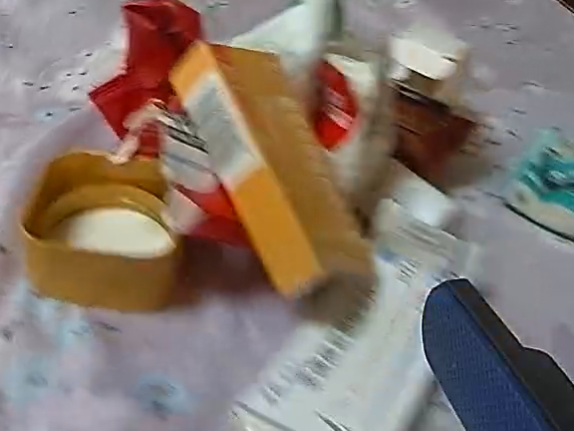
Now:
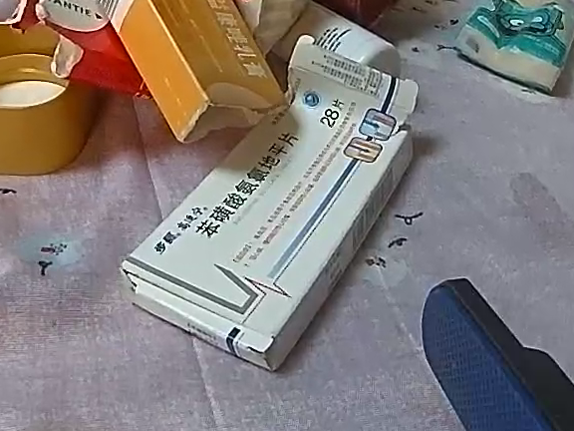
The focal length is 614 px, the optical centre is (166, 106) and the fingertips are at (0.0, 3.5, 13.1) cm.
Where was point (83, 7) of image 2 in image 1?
[196, 162]
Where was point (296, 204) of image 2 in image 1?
[379, 358]
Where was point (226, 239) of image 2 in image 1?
[324, 391]
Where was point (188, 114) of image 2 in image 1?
[299, 279]
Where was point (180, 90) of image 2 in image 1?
[293, 258]
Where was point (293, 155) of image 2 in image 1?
[375, 310]
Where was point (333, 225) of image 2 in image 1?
[410, 377]
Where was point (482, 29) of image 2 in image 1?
[529, 184]
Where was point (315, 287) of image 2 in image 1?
out of view
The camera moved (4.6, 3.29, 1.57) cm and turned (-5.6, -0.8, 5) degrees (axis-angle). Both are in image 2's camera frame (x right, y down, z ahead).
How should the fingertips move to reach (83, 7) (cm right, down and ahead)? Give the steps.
Match in image 1: (196, 162)
Lens distortion: small
Corrected for the turn = (196, 162) rotated by (5.6, 0.8, -5) degrees = (207, 99)
Parallax in x = 207 - 83 = 124 px
Pixels from centre = 207 - 166 = 41 px
Depth = (focal length · move right - pixels from centre · move ahead) / parallax = (614 · 4.6 - 41 · 1.57) / 124 = (2824.4 - 64.37) / 124 = 2760.03 / 124 = 22.3 cm
Right of the camera = (x - centre x) · depth / focal length = (83 - 166) · 22.3 / 614 = -3.0 cm
Down from the camera = (y - centre y) · depth / focal length = (7 - 106) · 22.3 / 614 = -3.6 cm
Offset = (right, down, depth) - fingertips = (-3.0, -3.6, 22.3) - (0.0, 3.5, 13.1) = (-3.0, -7.1, 9.2) cm
Would closing now pinch that exact spot? no
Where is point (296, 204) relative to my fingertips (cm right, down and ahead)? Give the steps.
Match in image 1: (379, 358)
Lens distortion: too large to triangulate
Estimated depth ≈ 18.7 cm
Right of the camera ≈ 4.1 cm
Down from the camera ≈ 3.1 cm
Offset = (right, down, depth) - fingertips = (4.1, 3.1, 18.7) - (0.0, 3.5, 13.1) = (4.1, -0.4, 5.6) cm
Would closing now pinch that exact spot? no
